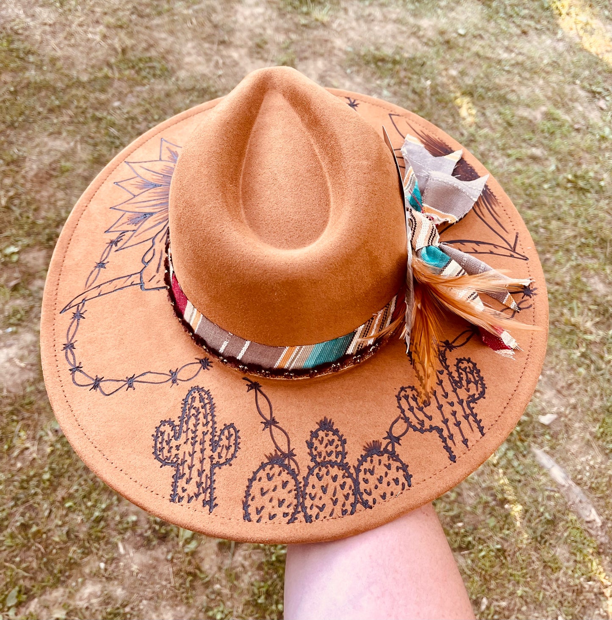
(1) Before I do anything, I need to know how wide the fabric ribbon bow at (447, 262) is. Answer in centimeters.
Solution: 8.7 cm.
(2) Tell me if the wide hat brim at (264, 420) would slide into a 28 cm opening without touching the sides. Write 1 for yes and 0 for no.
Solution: 0
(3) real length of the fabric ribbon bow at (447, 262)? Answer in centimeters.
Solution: 18.2 cm.
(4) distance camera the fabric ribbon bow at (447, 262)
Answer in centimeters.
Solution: 44.7 cm.
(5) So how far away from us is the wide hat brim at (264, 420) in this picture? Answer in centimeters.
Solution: 47.3 cm.
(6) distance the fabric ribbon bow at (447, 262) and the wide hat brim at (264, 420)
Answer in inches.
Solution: 6.8 in.
